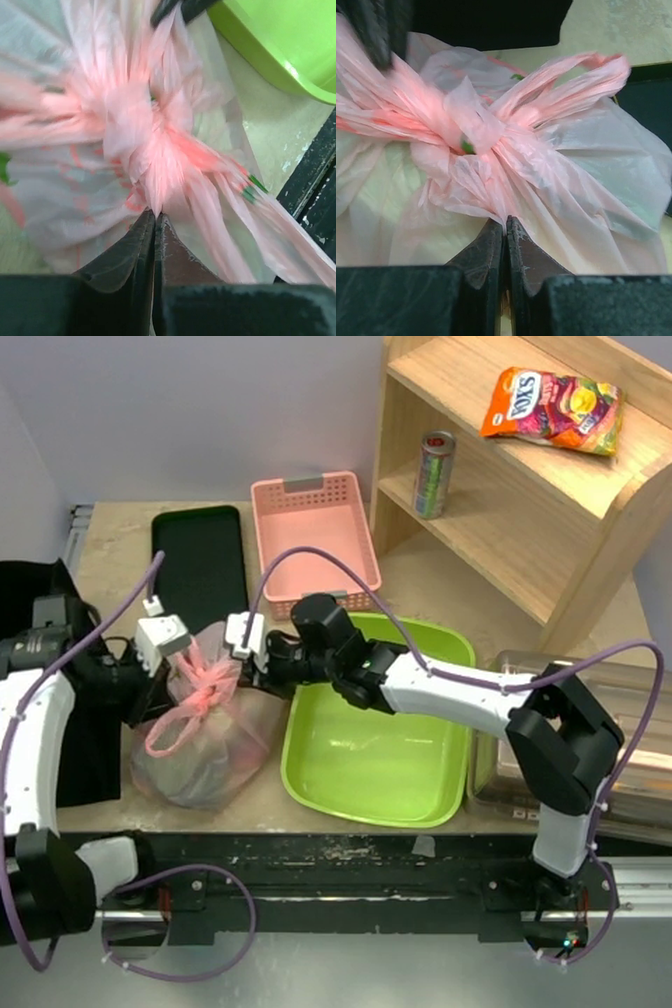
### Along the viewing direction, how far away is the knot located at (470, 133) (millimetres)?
140

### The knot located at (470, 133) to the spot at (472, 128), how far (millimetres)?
3

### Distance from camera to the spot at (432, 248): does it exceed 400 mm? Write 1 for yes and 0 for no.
0

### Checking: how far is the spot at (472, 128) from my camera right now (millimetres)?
141

